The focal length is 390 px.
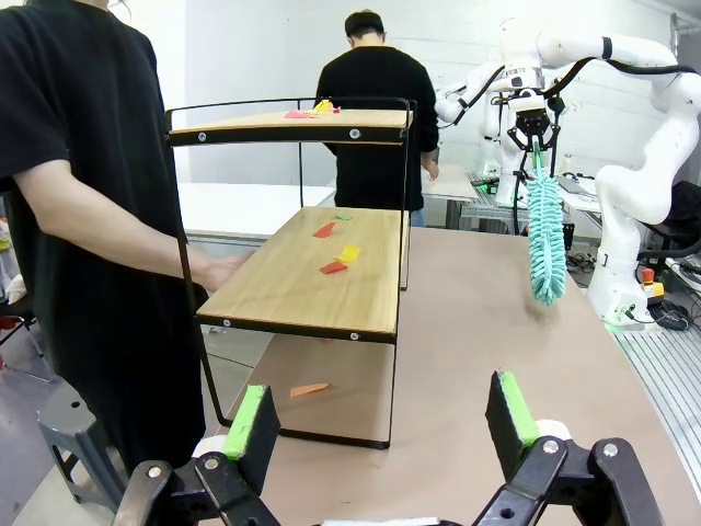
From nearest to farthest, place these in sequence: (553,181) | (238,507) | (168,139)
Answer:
1. (238,507)
2. (168,139)
3. (553,181)

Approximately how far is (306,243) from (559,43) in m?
0.669

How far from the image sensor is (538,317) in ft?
2.245

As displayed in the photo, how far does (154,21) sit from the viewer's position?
1444mm

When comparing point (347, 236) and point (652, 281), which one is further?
point (652, 281)

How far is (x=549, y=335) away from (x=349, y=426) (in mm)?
392

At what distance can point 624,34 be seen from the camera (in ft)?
8.517

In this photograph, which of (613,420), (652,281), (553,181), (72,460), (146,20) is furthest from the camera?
(146,20)

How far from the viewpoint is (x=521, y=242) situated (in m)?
1.039

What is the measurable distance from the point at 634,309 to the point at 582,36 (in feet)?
2.260

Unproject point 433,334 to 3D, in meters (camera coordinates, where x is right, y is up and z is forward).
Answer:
(0.122, -0.084, 0.634)

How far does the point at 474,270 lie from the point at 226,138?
0.690 meters

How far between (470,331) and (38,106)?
727mm

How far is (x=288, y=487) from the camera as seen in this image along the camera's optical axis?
37.3 cm

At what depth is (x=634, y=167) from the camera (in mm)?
3088

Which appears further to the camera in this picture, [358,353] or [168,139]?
[358,353]

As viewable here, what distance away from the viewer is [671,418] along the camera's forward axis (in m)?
0.568

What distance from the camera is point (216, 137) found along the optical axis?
0.971 ft

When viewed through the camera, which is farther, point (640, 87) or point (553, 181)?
point (640, 87)

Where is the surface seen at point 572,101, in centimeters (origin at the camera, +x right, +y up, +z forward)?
(189.3, 161.4, 290.0)

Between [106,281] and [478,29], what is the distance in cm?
354.8

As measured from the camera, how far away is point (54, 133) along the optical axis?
37.0 cm

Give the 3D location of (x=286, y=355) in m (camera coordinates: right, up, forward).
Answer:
(-0.110, -0.110, 0.587)
